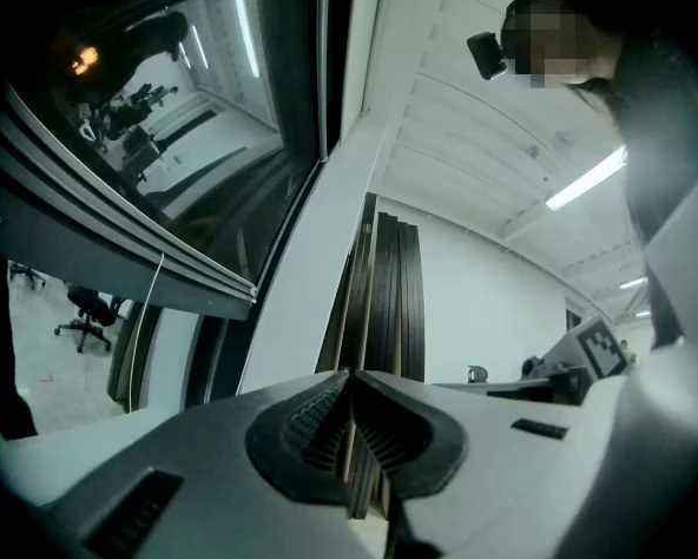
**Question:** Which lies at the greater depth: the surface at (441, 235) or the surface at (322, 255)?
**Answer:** The surface at (441, 235)

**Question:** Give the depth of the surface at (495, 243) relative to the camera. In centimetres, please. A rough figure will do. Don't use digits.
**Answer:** Two hundred thirty-nine centimetres

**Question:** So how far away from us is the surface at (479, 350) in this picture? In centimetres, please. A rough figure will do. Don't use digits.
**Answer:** One hundred eighty-two centimetres

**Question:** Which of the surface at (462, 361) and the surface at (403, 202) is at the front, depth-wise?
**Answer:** The surface at (462, 361)

